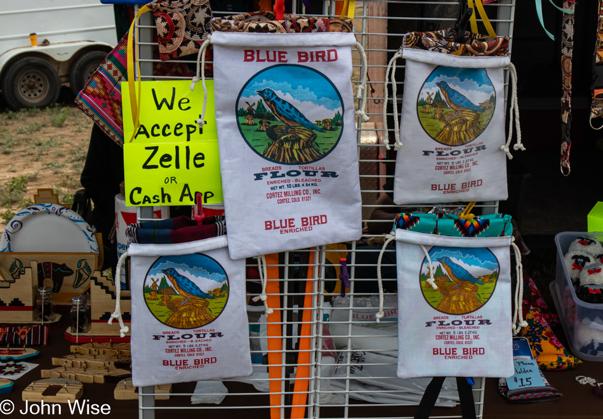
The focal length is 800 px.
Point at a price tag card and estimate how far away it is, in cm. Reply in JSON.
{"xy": [525, 375], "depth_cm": 161.8}
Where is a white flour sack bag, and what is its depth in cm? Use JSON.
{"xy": [287, 136], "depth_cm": 126.9}
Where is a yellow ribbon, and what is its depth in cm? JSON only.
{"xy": [132, 74], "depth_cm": 125.6}
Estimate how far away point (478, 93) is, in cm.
131.0
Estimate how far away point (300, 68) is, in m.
1.262
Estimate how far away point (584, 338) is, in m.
1.717
